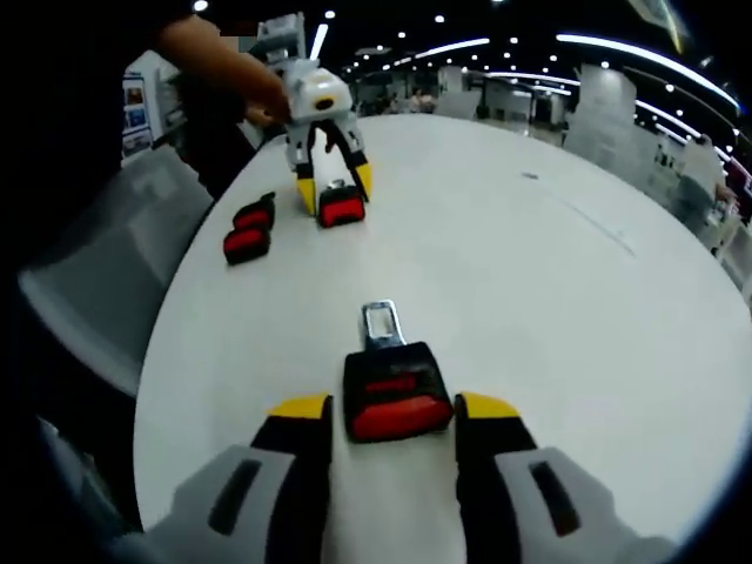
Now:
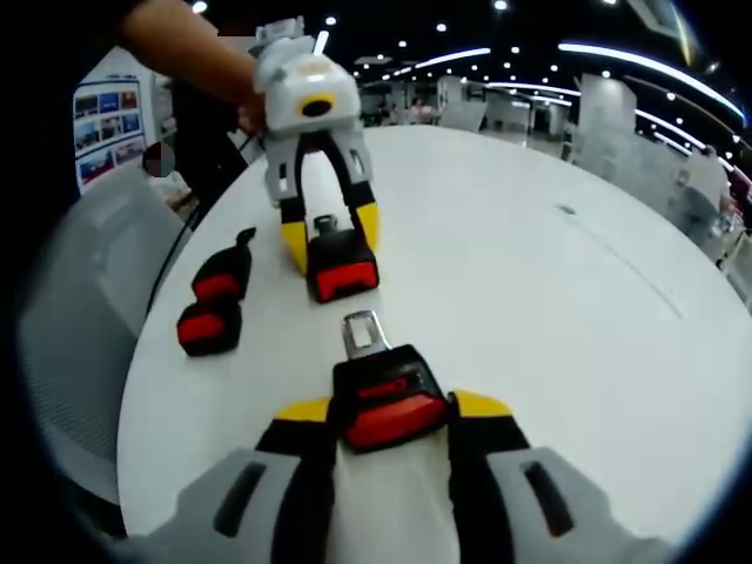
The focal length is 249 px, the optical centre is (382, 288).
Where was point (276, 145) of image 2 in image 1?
[295, 129]
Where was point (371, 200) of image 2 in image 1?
[365, 161]
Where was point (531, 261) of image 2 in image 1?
[488, 206]
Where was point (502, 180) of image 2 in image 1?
[480, 156]
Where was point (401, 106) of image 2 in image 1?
[401, 95]
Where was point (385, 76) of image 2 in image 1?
[386, 67]
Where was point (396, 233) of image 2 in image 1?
[384, 189]
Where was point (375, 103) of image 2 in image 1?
[375, 93]
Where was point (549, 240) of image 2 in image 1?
[509, 195]
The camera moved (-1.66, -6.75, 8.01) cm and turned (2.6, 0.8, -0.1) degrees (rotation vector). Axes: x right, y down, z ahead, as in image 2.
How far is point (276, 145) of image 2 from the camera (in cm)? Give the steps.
Same point in image 1: (295, 129)
Lens distortion: too large to triangulate
Estimated depth ≈ 17.6 cm
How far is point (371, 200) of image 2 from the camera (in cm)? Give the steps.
Same point in image 1: (365, 161)
Lens distortion: too large to triangulate
Estimated depth ≈ 21.3 cm
